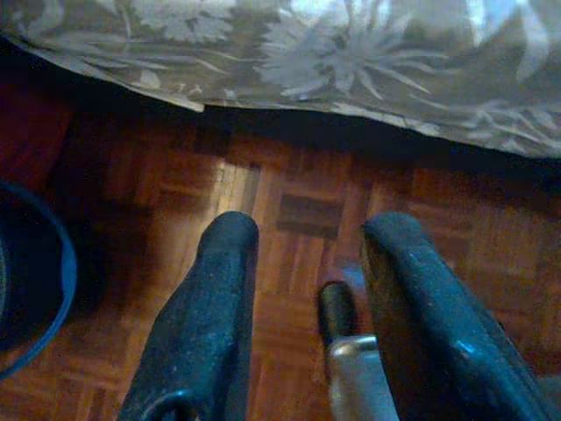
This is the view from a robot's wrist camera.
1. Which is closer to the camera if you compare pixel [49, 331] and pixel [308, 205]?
pixel [49, 331]
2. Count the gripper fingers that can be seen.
There are two gripper fingers.
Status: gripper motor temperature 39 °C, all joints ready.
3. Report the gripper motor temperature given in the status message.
39 °C
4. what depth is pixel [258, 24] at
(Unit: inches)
13.0
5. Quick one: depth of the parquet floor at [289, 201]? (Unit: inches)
27.8
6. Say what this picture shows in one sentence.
Two dark gripper fingers reach over a wooden parquet floor, with an object that has a black handle and a silvery metallic part lying below them.
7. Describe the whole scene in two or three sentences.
The camera looks down past two dark gripper fingers at a reddish-brown parquet floor, where an object with a black handle and a silvery part lies partly behind the right finger. Fabric with a pale floral pattern on a grey-beige background runs across the top. On the left is part of a dark round object with a blue rim.
